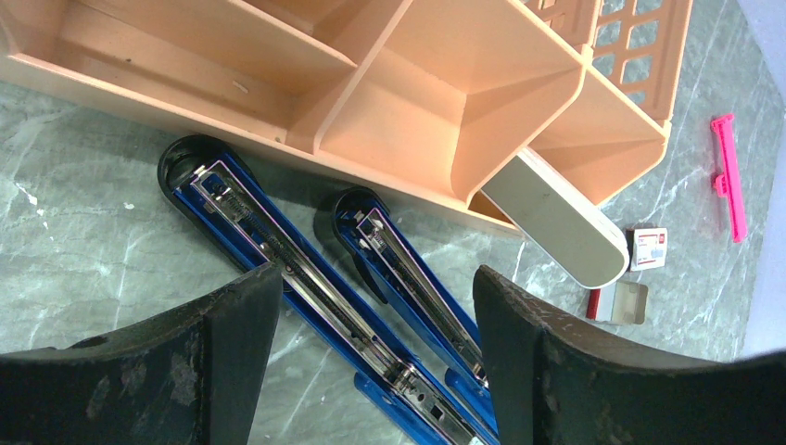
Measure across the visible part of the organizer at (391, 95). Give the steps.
Actual size ≈ 24.2 cm
Edges: (122, 116), (667, 116)
Apparent size = 667 - 122 = 545 px
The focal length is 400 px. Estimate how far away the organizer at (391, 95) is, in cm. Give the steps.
Depth = focal length · actual size / apparent size = 400 · 24.2 / 545 = 17.8 cm
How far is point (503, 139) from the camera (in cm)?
17.7
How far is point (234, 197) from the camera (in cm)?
14.5
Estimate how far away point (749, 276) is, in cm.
60.9
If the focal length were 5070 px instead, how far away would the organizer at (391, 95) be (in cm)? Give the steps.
Depth = focal length · actual size / apparent size = 5070 · 24.2 / 545 = 225.1 cm
